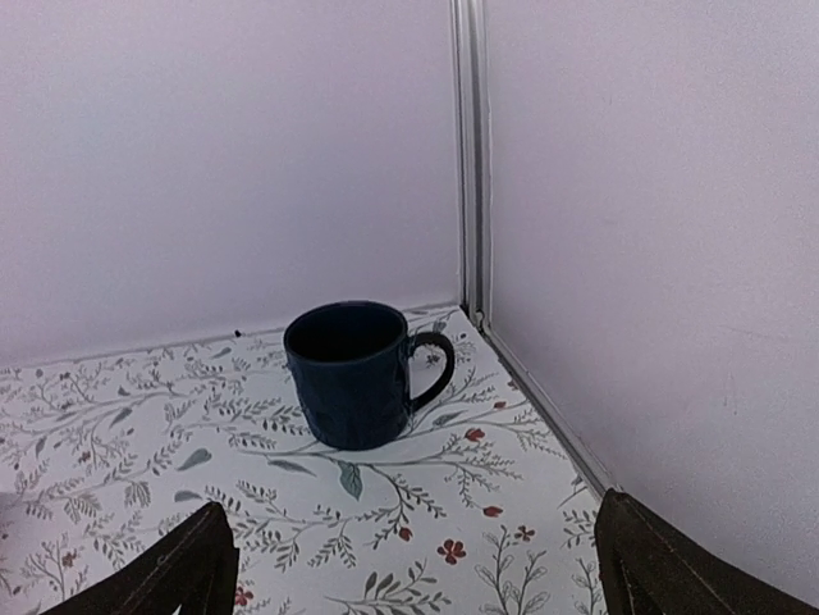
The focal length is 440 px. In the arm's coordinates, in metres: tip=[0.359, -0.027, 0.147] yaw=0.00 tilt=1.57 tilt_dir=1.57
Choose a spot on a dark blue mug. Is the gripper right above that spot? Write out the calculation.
Dark blue mug: at (351, 372)
Spot straight below the gripper: below the picture
Gap right in the picture ≈ -0.043 m
Gap up in the picture ≈ 0.166 m
Picture right, in the arm's axes = (cos(yaw), sin(yaw)) = (cos(0.00), sin(0.00)) = (1.000, 0.000)
Picture up, in the arm's axes = (-sin(yaw), cos(yaw)) = (0.000, 1.000)
Move = gap right × picture right + gap up × picture up = -0.043 × (1.000, 0.000) + 0.166 × (0.000, 1.000) = (-0.043, 0.166) m
Goal = tip + move = (0.359, -0.027) + (-0.043, 0.166) = (0.316, 0.139) m
Length of the move = √((-0.043)² + 0.166²) = 0.171 m
Lined up (within 0.02 m)? 0.171 ≥ 0.02, so no
